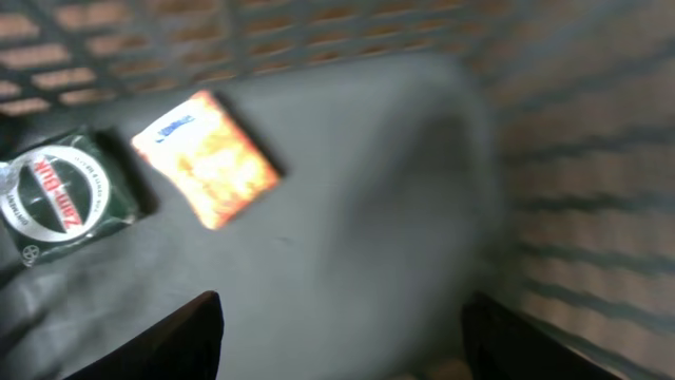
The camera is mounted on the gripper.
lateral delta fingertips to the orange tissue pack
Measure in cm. 8.8 to the left
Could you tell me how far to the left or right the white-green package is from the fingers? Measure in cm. 16.1 to the left
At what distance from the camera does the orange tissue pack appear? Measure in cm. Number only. 20.9
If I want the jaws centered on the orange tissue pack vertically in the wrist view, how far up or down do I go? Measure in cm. 0.5 up
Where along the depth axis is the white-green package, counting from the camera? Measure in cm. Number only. 20.1
